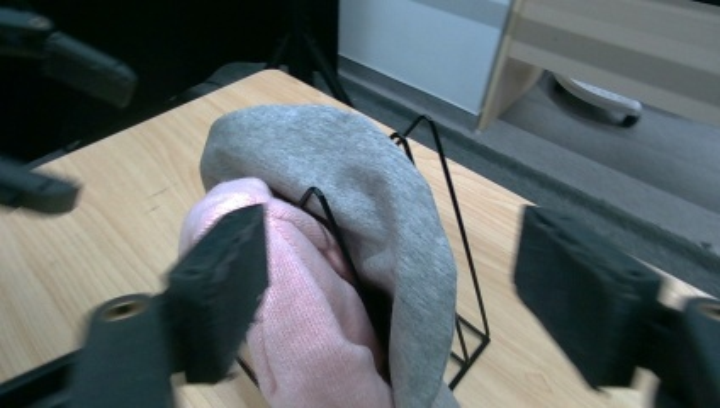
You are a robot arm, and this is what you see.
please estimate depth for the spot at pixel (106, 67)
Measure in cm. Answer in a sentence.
Seen from the camera, the spot at pixel (106, 67) lies at a depth of 19.9cm.

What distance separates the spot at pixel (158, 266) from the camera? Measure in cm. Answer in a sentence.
The spot at pixel (158, 266) has a depth from the camera of 35.6cm.

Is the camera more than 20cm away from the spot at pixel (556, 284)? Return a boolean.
false

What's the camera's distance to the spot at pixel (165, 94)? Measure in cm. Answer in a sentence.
Measured from the camera, the spot at pixel (165, 94) is 144.9cm away.

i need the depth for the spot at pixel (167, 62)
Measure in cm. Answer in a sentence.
The camera sees the spot at pixel (167, 62) at a depth of 138.7cm.

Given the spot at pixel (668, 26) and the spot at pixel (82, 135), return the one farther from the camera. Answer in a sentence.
Between the spot at pixel (668, 26) and the spot at pixel (82, 135), the greater distance from the camera belongs to the spot at pixel (82, 135).

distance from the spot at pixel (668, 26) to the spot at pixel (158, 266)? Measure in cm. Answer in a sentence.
In the real scene, the spot at pixel (668, 26) and the spot at pixel (158, 266) are separated by 128.6cm, point to point.

